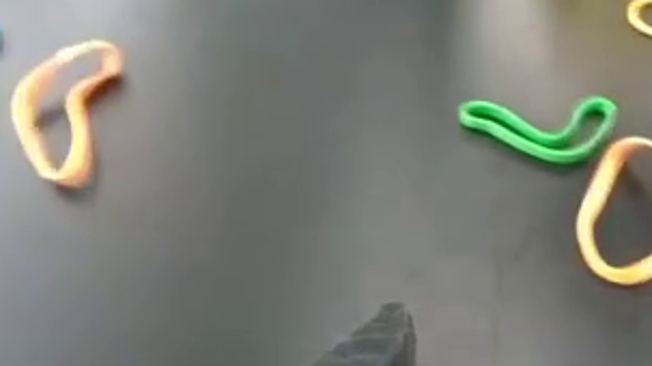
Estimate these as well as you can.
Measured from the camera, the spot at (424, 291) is 10 inches away.
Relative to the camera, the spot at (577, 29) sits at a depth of 13 inches.
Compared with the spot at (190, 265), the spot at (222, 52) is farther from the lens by 3 inches.
